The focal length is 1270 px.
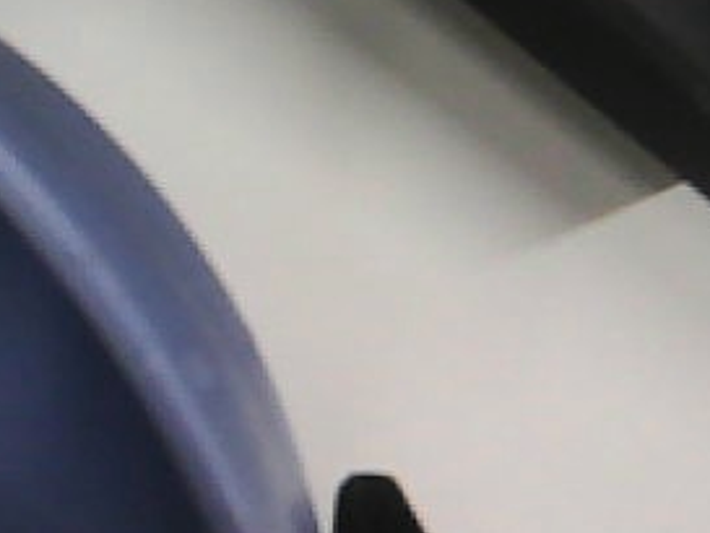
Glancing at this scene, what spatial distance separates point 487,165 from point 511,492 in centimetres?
14.1

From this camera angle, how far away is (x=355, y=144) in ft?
1.222

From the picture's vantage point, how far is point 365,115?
0.368m

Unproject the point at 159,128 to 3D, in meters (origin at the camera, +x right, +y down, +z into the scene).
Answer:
(-0.056, -0.040, 0.362)

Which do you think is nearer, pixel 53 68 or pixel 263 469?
pixel 263 469

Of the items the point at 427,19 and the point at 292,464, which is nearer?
the point at 292,464

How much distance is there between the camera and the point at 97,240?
0.289 feet

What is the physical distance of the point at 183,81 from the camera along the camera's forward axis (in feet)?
1.163

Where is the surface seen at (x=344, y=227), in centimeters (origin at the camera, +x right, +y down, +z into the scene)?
(-0.3, -1.2, 38.9)

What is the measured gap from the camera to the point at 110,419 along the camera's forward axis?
0.127 metres

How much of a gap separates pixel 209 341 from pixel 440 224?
300mm

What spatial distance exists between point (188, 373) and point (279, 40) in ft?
0.896

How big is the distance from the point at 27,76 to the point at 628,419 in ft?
1.199

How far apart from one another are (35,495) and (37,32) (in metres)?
0.230

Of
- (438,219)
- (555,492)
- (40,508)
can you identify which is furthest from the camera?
(555,492)

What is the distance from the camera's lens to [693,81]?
0.972 ft

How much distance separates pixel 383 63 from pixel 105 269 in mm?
279

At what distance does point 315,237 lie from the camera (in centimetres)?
39.1

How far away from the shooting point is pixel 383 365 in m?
0.424

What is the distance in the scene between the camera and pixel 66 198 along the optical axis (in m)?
0.089

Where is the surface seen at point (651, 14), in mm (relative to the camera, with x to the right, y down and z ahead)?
(66, -57, 286)

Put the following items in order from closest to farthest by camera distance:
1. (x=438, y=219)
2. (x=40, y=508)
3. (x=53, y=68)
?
(x=40, y=508), (x=53, y=68), (x=438, y=219)

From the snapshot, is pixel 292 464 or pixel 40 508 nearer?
pixel 292 464
